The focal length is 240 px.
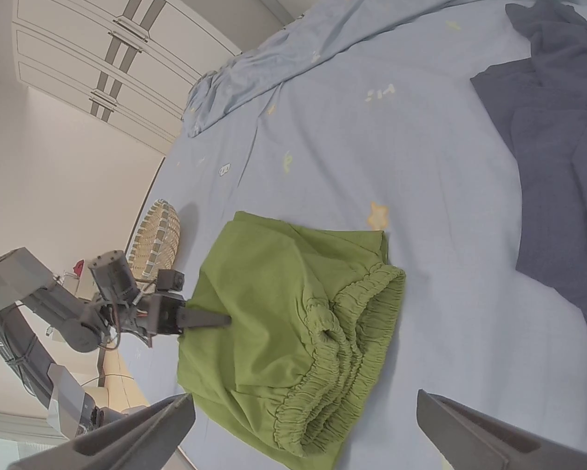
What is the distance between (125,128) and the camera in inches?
75.16

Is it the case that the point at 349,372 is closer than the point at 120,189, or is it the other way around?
the point at 349,372

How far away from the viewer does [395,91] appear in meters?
0.34

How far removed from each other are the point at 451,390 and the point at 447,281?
0.10m

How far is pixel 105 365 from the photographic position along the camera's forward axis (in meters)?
2.51

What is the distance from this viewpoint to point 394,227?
0.25 metres

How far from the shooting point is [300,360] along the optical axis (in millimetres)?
219

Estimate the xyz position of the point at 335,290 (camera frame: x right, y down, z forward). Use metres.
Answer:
(0.042, 0.054, 0.229)

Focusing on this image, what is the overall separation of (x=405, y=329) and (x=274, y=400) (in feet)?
0.47

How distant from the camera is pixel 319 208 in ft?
1.09

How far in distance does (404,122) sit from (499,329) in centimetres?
27.6

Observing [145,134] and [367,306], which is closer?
[367,306]

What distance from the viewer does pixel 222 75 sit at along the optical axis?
958 mm

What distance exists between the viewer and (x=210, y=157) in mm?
720

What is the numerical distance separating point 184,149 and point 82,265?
2.64 meters

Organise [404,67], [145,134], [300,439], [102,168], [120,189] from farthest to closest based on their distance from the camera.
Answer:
[120,189], [102,168], [145,134], [404,67], [300,439]

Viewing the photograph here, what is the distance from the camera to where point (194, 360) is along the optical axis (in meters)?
0.26

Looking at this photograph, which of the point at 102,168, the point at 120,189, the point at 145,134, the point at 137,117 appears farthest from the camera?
the point at 120,189

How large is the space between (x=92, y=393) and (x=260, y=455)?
11.162 ft

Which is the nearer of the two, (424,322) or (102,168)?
(424,322)

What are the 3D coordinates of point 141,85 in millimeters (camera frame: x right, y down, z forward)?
(-1036, -1072, 1406)

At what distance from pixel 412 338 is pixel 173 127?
2.22 metres

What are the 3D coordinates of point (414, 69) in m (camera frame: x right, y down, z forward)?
(0.190, -0.274, 0.332)
